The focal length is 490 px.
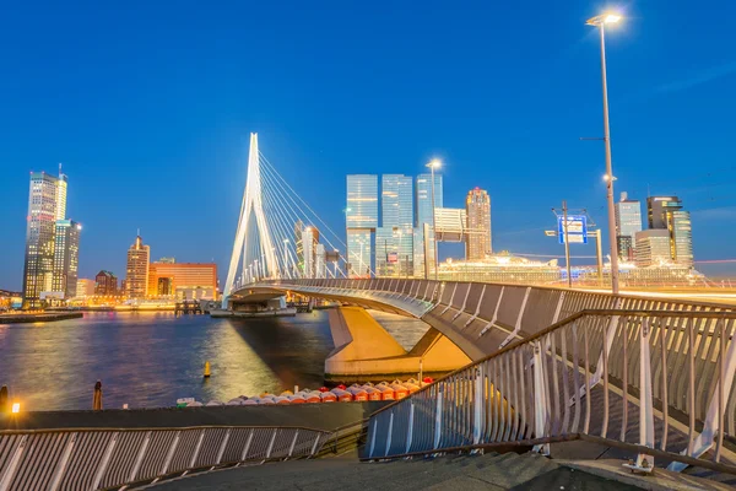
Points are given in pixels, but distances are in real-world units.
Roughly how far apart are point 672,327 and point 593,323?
6.89 ft

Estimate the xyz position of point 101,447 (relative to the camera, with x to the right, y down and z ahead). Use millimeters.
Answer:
(-3460, 2617, 6387)

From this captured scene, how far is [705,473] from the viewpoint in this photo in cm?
341

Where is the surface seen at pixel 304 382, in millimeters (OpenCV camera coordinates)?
(-4545, 9841, 35438)

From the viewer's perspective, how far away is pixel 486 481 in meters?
3.79

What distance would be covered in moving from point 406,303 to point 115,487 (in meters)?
14.2

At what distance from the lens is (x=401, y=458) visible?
7.84 meters

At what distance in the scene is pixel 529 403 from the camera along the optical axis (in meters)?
4.80

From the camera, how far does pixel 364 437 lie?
15531mm

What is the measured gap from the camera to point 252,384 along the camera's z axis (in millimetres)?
34688

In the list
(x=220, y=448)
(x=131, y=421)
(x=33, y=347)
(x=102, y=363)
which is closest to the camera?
(x=220, y=448)

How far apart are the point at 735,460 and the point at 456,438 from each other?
346 cm

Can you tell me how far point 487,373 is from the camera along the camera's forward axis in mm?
5691

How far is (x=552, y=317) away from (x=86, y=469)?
281 inches

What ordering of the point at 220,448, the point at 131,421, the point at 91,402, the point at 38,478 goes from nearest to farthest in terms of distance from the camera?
the point at 38,478
the point at 220,448
the point at 131,421
the point at 91,402

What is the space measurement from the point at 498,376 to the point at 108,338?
74.0 metres

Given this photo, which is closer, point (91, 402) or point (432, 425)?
point (432, 425)

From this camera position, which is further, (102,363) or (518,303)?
(102,363)

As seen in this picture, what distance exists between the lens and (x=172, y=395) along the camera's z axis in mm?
30891

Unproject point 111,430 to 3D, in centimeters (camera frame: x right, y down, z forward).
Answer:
(-339, 244, 650)

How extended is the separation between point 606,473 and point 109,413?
1539cm

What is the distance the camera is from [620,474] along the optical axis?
338 centimetres
